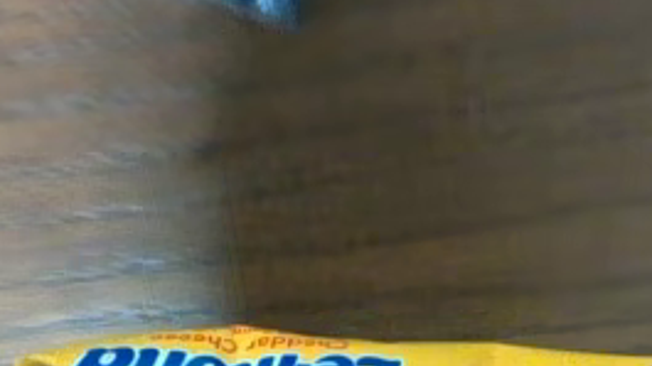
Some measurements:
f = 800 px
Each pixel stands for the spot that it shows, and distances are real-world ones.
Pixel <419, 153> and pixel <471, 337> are 0.028 m apart.
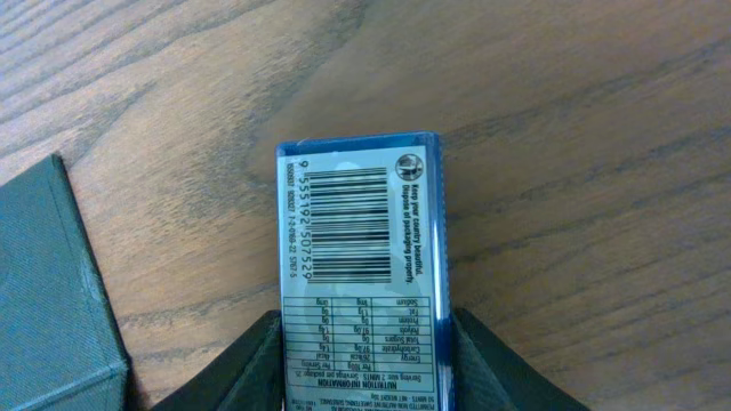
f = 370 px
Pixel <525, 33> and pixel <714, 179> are 0.057 m apart.
